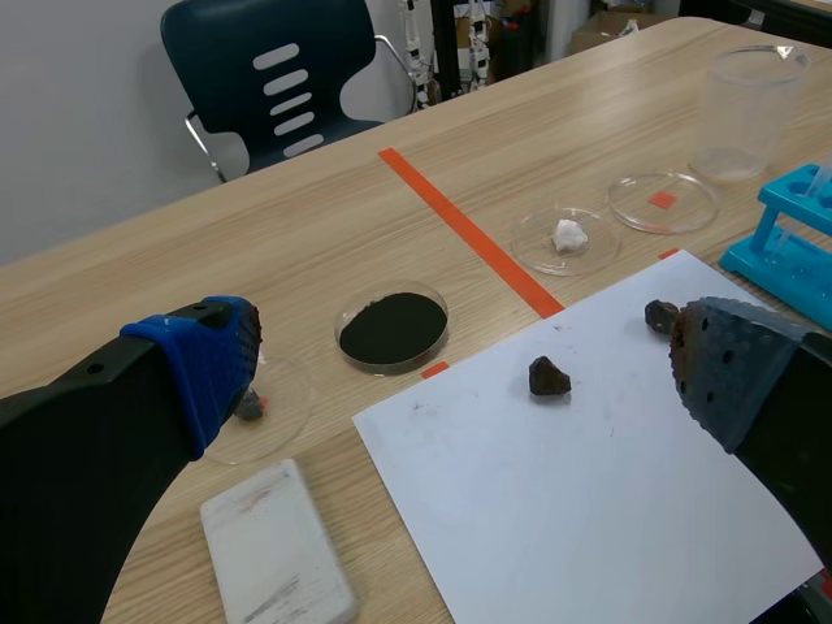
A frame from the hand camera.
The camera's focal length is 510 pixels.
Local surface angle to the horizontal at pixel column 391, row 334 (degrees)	3°
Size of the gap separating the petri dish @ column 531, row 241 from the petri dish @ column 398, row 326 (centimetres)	8.0 cm
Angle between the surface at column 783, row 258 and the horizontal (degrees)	1°
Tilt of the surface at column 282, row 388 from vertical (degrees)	89°
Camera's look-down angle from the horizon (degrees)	45°
